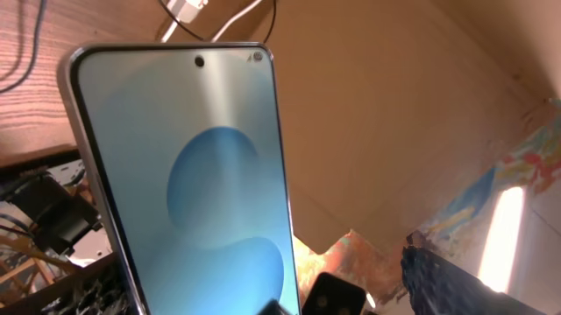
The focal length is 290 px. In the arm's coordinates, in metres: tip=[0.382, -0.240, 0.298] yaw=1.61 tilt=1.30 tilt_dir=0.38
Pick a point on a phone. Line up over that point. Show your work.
Phone: at (170, 104)
Where the gripper would land: (212, 203)
Error right in the image ≈ 0.018 m (measured in the arm's xy plane; from this camera angle, the point appears left of the landing spot)
Error up in the image ≈ 0.012 m
Image right, in the arm's axes = (cos(yaw), sin(yaw)) = (cos(1.61), sin(1.61)) = (-0.039, 0.999)
Image up, in the arm's axes = (-sin(yaw), cos(yaw)) = (-0.999, -0.039)
Move = error right * image right + error up * image up = 0.018 * (-0.039, 0.999) + 0.012 * (-0.999, -0.039) = (-0.013, 0.018) m
Goal = tip + move = (0.382, -0.240) + (-0.013, 0.018) = (0.369, -0.222) m
Length of the move = sqrt((-0.013)^2 + 0.018^2) = 0.022 m
Lined up before moving (within 0.02 m)? 0.022 >= 0.02, so no
